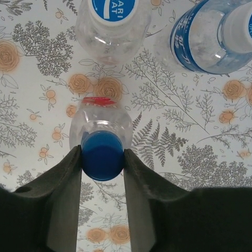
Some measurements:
[request] The distance from the gripper fingertips to the blue cap at x=102, y=155 is what in inches? Digits only.
[reply] 0.7
[request] Tell me the along-axis distance from the gripper's tips to the printed cap at x=115, y=8. I need it in inches. Digits only.
[reply] 2.8
[request] teleop check: sideways distance from claw to the printed cap at x=115, y=8 in inches? Digits only. Use signs: + is left.
[reply] -0.3
